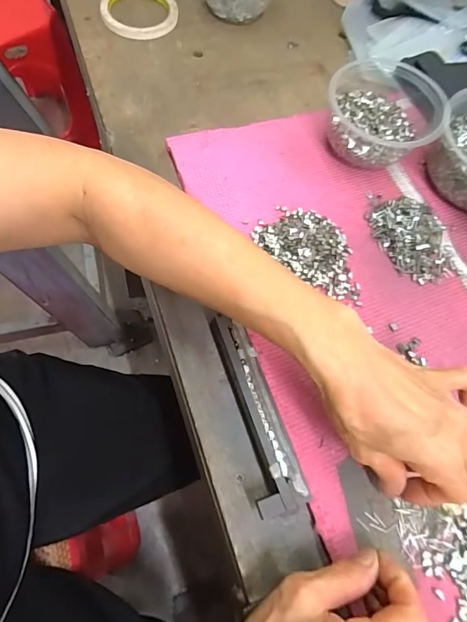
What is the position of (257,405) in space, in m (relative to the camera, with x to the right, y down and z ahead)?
(0.017, 0.071, 0.318)

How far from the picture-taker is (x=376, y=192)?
427mm

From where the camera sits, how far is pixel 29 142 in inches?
9.18

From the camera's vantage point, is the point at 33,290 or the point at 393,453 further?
the point at 33,290

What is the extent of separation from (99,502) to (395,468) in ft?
1.205

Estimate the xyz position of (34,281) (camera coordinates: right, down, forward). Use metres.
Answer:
(-0.368, -0.056, 0.703)

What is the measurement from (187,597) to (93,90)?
3.201 ft

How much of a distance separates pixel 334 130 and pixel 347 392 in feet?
0.932

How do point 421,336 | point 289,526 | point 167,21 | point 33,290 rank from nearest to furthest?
point 289,526
point 421,336
point 167,21
point 33,290

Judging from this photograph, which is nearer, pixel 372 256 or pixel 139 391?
pixel 372 256

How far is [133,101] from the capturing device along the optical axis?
1.424 ft

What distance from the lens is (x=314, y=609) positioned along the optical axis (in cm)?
26.1

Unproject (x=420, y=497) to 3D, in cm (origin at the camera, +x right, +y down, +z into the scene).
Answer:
(12.7, 12.6, 30.3)

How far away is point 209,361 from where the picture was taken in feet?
1.148

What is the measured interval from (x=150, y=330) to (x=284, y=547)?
769 mm

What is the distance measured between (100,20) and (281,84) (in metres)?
0.244

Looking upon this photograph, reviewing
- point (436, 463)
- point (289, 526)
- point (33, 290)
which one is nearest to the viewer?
point (436, 463)

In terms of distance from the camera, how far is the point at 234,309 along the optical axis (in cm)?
26.1

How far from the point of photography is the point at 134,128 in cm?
42.2

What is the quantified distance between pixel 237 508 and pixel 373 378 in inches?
5.86

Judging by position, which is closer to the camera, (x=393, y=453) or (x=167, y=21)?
(x=393, y=453)

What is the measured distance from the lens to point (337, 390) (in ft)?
0.832

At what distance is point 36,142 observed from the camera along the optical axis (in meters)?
0.238
